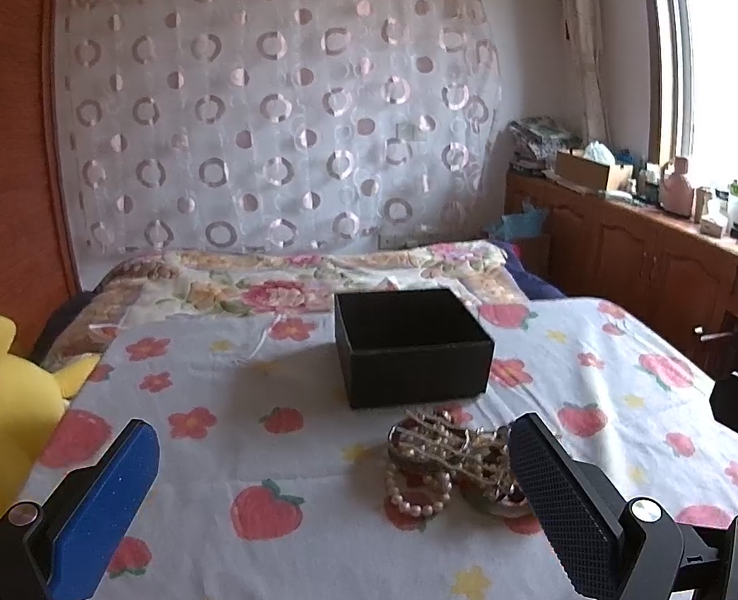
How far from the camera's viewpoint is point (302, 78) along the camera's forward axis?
6.170 ft

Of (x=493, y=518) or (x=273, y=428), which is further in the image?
(x=273, y=428)

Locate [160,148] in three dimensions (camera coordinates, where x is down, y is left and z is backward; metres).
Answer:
(-0.737, 1.001, -1.845)

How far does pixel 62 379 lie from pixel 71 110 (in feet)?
5.827

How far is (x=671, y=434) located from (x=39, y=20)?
1.558 meters

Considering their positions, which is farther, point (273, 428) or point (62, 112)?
point (62, 112)

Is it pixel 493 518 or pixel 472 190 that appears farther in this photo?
pixel 472 190

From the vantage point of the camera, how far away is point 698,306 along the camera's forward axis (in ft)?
3.802

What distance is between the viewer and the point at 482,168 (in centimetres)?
223.7

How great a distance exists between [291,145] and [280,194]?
253mm

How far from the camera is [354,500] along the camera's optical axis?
0.886 ft

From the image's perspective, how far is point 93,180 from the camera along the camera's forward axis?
71.22 inches

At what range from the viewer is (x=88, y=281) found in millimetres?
1988

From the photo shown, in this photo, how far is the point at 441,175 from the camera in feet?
7.213

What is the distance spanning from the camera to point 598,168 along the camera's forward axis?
5.377ft

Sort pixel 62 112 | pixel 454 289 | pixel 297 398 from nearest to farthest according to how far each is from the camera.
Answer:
pixel 297 398 < pixel 454 289 < pixel 62 112

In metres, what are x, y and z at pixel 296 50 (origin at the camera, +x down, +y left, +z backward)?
(-1.193, 0.326, -1.817)

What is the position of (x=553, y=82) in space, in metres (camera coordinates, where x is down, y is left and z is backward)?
(-1.253, -1.095, -2.147)

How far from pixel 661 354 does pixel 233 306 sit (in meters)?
0.999

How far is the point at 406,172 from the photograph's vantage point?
7.126 ft

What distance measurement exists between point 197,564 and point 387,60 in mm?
2186

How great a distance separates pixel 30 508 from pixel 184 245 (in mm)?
2204

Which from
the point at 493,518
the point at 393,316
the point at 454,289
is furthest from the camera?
the point at 454,289
